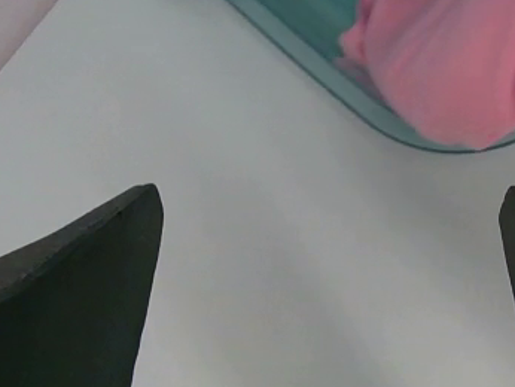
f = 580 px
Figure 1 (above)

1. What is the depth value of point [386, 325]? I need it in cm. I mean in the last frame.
36.0
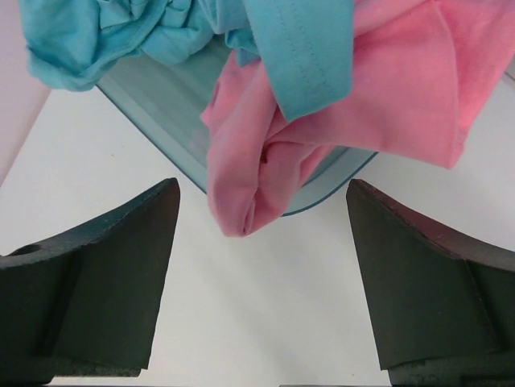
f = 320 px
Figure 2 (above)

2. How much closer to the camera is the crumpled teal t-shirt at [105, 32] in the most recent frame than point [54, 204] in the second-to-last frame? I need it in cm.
25.9
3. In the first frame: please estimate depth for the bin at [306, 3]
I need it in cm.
36.1
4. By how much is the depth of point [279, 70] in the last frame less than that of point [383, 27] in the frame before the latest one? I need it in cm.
20.5
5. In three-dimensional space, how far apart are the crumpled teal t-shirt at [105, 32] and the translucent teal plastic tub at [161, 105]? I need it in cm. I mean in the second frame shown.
6.5
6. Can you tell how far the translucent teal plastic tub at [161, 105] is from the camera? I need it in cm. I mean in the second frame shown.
26.6
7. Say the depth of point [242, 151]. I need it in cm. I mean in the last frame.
13.3
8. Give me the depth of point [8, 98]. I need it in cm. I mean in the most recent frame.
34.6
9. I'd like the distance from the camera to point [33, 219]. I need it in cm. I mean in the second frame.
44.4
